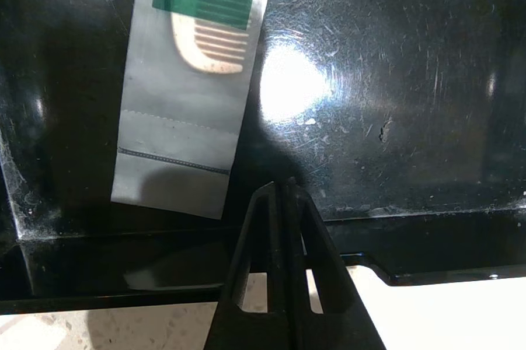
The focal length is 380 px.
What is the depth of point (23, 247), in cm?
13.6
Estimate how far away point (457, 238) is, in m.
0.133
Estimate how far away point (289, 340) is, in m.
0.075
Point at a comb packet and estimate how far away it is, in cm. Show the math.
Position in the image: (183, 117)
Opposite edges: (122, 89), (244, 110)
Apparent size = sqrt((244 - 122)^2 + (110 - 89)^2) = 124 px
Physical size ≈ 4.3 cm
Depth = focal length * physical size / apparent size = 380 * 4.3 / 124 = 13.2 cm
